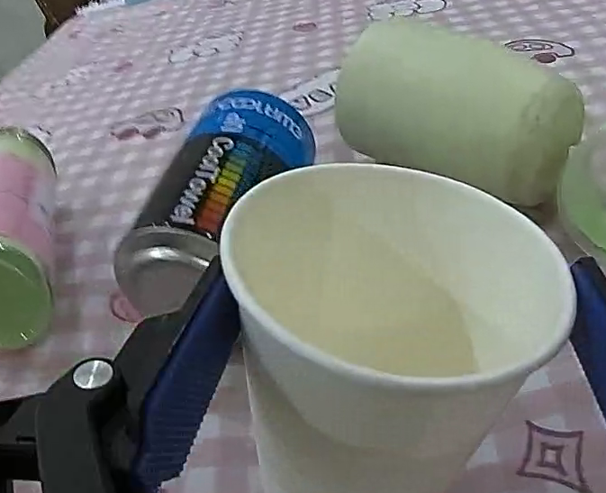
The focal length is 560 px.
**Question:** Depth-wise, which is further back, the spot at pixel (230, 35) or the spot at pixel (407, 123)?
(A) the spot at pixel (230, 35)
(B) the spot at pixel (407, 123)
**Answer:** A

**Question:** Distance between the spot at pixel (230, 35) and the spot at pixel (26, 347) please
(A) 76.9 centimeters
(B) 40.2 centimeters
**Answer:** B

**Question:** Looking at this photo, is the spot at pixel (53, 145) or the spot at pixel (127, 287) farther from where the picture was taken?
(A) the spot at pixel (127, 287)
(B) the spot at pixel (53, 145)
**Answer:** B

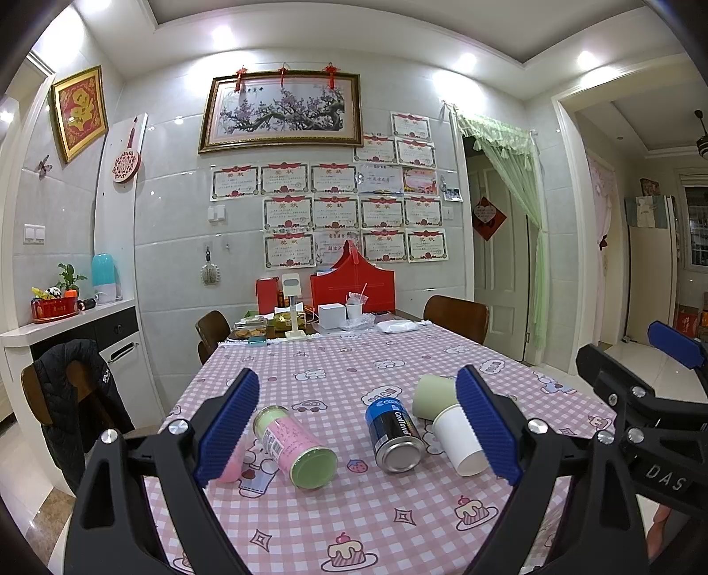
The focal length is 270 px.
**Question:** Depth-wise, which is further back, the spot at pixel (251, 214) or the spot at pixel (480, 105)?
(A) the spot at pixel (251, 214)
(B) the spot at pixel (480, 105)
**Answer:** B

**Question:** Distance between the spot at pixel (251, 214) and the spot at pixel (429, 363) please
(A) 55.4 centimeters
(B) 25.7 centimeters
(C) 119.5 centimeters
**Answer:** C

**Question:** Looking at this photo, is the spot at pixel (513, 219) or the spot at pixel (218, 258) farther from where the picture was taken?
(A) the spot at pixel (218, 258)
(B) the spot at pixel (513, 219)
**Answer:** B

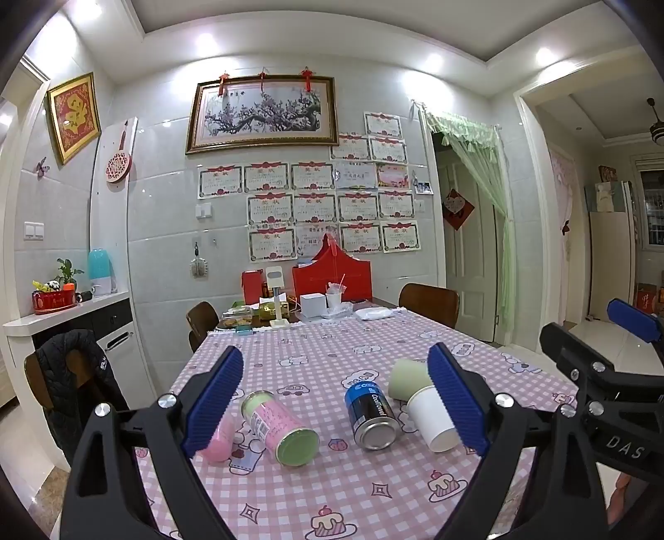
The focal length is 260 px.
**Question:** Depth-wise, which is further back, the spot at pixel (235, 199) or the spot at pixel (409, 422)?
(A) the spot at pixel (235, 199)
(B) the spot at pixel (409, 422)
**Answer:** A

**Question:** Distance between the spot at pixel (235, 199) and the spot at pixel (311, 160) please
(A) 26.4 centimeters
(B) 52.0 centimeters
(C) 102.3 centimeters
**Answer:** B

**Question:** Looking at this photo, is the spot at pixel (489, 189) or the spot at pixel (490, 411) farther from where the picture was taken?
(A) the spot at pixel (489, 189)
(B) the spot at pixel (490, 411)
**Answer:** A

